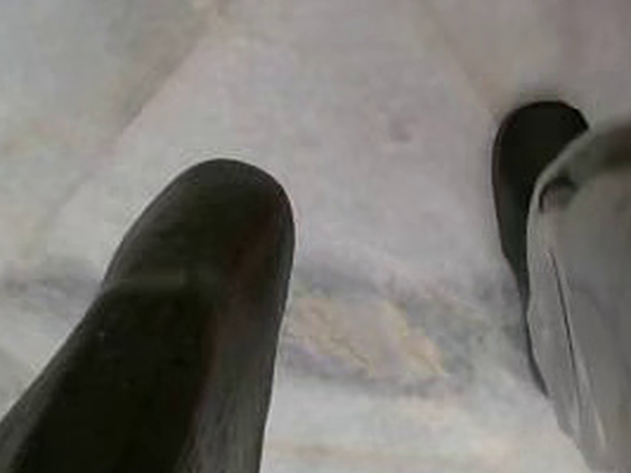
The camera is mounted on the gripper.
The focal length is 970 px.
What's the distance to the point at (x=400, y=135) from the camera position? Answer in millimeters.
The depth is 633 millimeters.
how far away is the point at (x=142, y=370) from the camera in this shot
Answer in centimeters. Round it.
I'd say 7 centimeters.
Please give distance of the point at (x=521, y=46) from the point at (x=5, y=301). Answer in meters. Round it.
Close to 0.39 meters.
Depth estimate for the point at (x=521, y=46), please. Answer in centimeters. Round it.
It's roughly 61 centimeters from the lens.
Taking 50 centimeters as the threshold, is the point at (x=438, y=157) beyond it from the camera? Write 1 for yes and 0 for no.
1
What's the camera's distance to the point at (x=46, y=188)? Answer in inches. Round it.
I'd estimate 26 inches.
